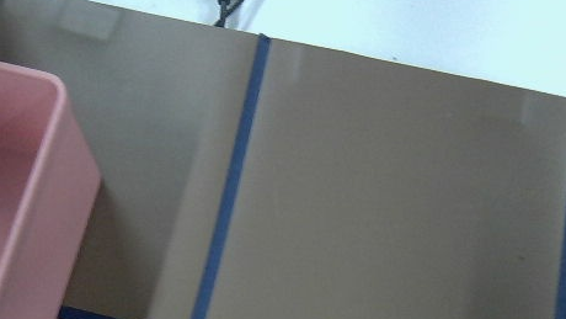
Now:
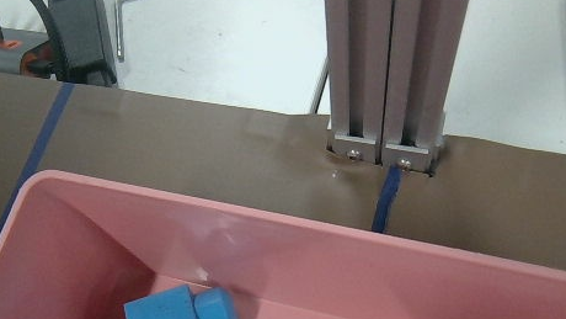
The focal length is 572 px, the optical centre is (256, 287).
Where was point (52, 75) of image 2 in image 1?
out of view
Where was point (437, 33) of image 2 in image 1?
out of view
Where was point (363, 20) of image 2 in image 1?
out of view
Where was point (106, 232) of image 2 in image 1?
out of view
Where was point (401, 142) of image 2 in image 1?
out of view
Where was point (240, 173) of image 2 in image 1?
out of view
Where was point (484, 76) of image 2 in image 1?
out of view
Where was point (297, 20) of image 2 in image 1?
out of view
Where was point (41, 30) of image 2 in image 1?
out of view
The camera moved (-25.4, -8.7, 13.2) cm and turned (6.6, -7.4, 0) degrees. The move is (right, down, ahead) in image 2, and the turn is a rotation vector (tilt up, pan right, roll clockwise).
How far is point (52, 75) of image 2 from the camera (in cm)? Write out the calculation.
Same point in image 1: out of view, so can't triangulate
Depth ≈ 50.4 cm
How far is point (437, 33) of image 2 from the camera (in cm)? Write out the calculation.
Same point in image 1: out of view, so can't triangulate
Depth ≈ 25.8 cm
